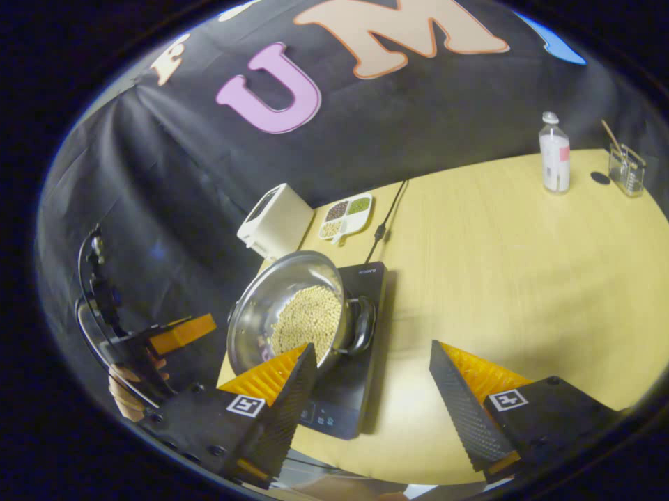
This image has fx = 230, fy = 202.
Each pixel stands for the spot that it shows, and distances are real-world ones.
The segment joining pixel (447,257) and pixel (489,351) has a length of one hundred seventy-eight millimetres.
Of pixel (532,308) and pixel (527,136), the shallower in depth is pixel (532,308).
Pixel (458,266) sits two hundred ninety-eight millimetres from the camera.
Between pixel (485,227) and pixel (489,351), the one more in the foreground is pixel (489,351).
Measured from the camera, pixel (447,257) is three hundred twenty millimetres away.
